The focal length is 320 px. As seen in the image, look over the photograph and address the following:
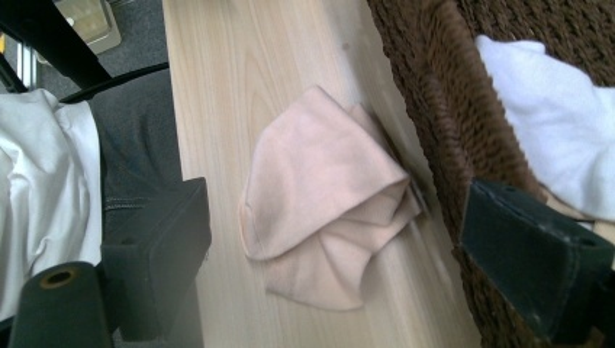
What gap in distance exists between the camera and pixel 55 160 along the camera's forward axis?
11.26 inches

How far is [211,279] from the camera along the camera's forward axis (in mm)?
217

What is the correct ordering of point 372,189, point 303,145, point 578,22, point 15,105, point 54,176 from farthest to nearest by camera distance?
1. point 15,105
2. point 54,176
3. point 578,22
4. point 303,145
5. point 372,189

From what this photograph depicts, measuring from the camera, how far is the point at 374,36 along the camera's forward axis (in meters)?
0.25

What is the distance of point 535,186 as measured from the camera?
88mm

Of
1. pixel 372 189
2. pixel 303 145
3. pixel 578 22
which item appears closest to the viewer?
pixel 372 189

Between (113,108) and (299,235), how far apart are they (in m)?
0.29

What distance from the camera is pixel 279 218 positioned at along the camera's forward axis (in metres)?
0.21

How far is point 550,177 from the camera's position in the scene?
0.604ft

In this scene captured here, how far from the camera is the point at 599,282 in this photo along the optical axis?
61mm

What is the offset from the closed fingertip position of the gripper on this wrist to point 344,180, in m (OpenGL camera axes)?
(0.013, 0.002, -0.075)

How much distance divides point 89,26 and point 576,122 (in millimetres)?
1452

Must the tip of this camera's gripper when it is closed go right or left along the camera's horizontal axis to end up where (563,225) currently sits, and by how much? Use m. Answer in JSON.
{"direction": "right", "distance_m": 0.045}

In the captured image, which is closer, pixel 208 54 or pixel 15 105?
pixel 208 54

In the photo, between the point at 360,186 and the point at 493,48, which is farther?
the point at 493,48

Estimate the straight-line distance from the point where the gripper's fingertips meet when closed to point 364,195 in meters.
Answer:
0.07

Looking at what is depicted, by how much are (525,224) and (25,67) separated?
67.32 inches

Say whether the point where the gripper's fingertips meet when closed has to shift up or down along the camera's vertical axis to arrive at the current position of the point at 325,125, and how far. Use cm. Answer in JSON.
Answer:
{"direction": "up", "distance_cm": 3.6}

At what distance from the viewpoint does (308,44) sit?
0.853 ft

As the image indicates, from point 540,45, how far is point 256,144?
8.19 inches

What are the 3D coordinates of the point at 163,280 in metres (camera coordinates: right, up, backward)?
(-0.031, -0.023, -0.068)

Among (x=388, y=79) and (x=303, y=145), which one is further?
(x=388, y=79)

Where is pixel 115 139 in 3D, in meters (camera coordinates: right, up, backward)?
(-0.209, 0.037, -0.342)

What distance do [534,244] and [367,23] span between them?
0.23 meters

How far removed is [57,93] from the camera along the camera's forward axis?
1201mm

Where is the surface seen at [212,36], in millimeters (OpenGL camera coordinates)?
(-84, 122, -280)
